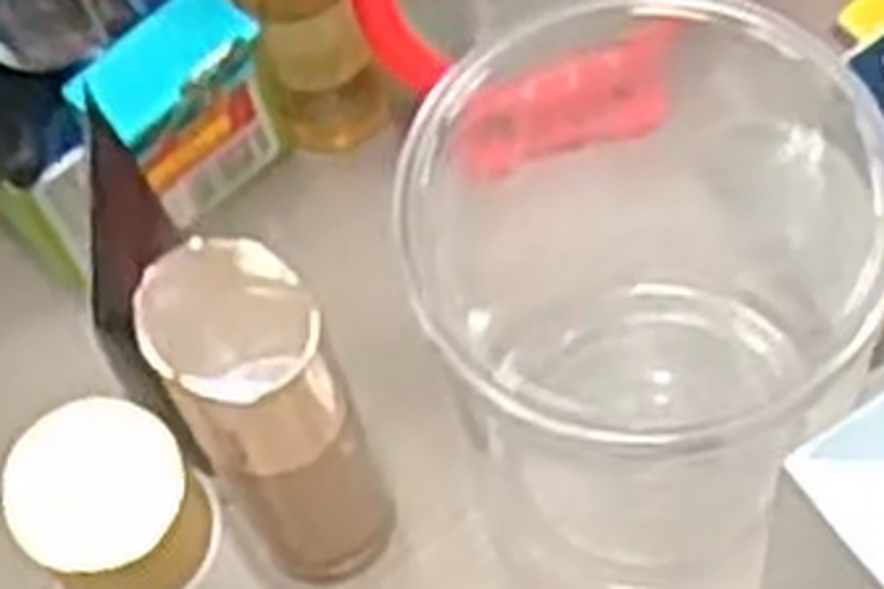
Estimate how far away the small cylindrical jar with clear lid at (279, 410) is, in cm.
48.6
